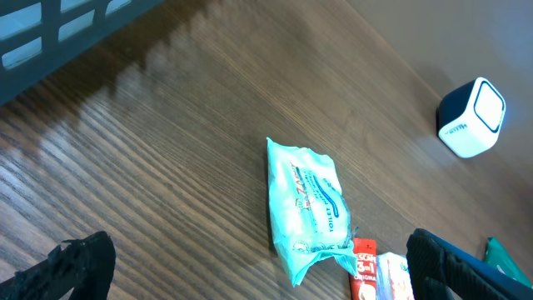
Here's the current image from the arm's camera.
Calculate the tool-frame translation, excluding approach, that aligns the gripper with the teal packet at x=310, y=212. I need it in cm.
right: 3.3 cm, then down: 6.3 cm
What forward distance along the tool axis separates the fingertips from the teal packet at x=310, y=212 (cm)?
about 9.5 cm
